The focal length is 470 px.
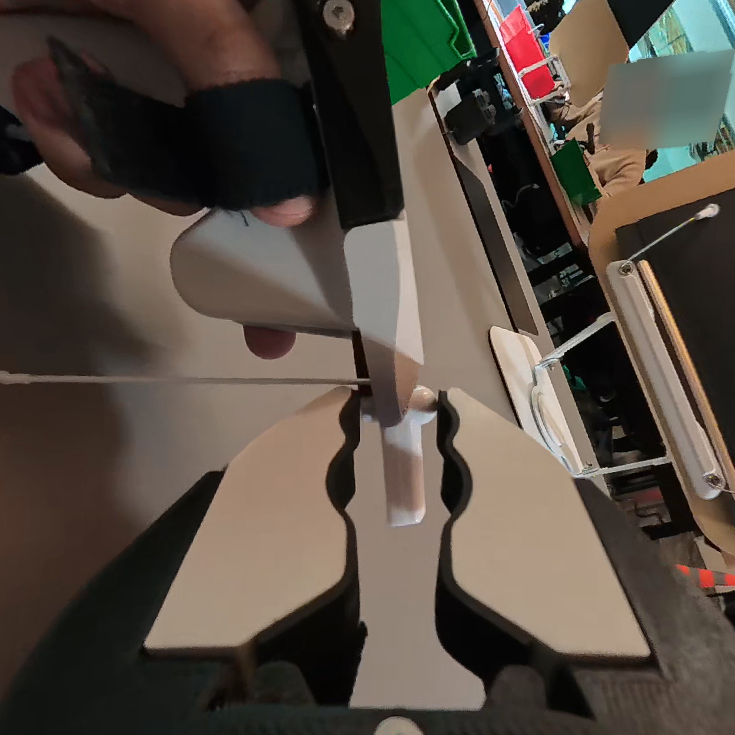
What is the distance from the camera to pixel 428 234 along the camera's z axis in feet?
1.545

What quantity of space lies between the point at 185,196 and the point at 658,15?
2.114 metres

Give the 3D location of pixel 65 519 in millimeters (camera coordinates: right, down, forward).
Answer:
(-86, 45, 140)

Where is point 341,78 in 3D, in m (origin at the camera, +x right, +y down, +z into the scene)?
(-0.004, -0.057, 0.103)

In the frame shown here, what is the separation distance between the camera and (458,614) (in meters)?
0.067

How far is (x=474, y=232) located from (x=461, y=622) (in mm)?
586

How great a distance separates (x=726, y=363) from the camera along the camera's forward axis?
373mm

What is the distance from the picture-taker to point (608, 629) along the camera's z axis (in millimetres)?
61

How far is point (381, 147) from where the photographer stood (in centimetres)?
10.6

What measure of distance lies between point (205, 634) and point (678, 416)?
0.408 metres

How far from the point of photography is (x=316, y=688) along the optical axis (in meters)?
0.172

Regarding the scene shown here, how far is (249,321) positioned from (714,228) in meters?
0.441

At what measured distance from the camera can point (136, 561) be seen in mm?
75

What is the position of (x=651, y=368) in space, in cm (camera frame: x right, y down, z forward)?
(24.1, 0.3, 38.2)

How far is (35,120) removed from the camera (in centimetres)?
13.1

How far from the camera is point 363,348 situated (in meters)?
0.121
